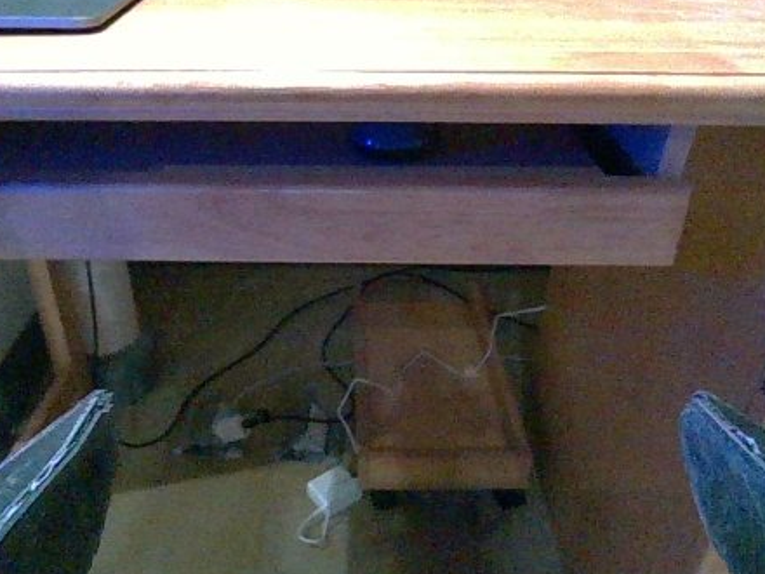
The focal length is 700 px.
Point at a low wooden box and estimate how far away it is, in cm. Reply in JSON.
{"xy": [433, 395], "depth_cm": 101.7}
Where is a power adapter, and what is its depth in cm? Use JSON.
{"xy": [329, 491], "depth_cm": 101.7}
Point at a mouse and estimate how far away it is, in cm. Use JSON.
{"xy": [393, 140], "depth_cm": 39.3}
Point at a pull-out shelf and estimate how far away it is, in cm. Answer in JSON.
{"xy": [270, 211], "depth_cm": 38.2}
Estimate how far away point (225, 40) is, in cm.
41.3
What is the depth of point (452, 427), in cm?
97.1
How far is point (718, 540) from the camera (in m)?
0.093
